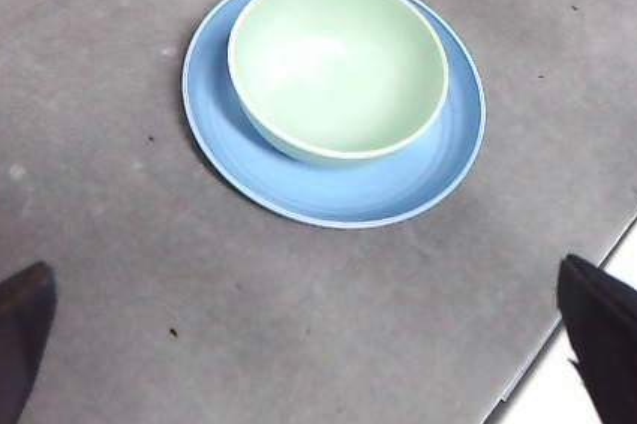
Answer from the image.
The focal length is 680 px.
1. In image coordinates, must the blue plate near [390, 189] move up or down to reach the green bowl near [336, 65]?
Up.
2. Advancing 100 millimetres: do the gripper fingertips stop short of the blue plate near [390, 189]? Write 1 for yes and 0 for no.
1
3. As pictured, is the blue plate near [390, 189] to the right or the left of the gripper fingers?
Right.
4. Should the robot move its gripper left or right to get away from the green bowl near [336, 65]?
Left.
